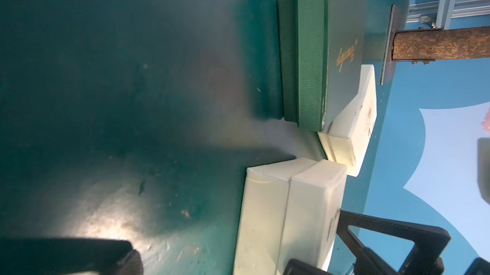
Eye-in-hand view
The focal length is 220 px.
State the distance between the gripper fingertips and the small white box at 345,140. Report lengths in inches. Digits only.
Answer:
5.7
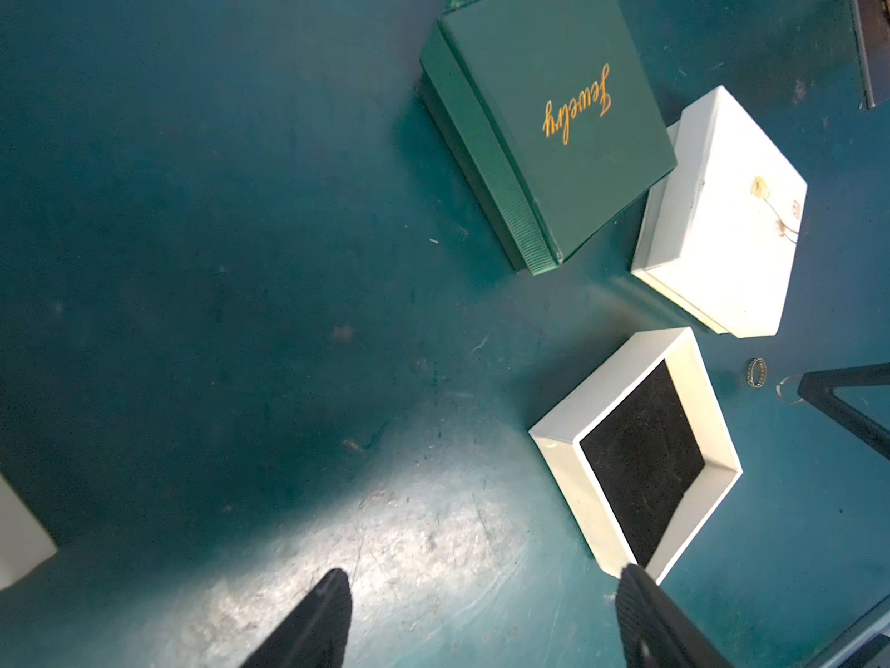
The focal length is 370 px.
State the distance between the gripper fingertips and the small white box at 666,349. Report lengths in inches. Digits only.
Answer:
5.0
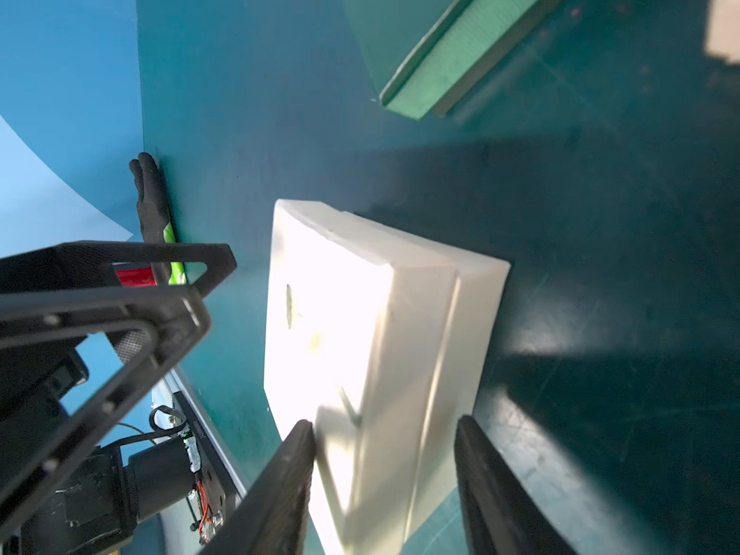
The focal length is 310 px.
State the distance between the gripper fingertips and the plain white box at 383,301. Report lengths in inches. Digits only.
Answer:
2.0
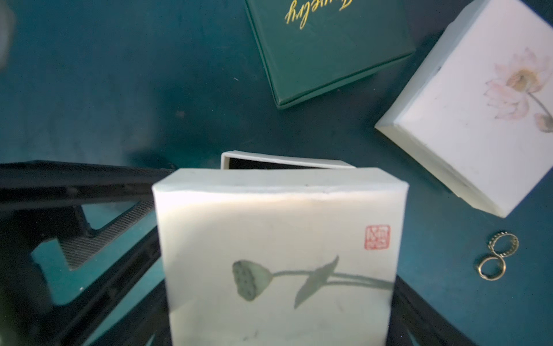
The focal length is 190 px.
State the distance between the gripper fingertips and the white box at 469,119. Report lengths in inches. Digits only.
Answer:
5.4
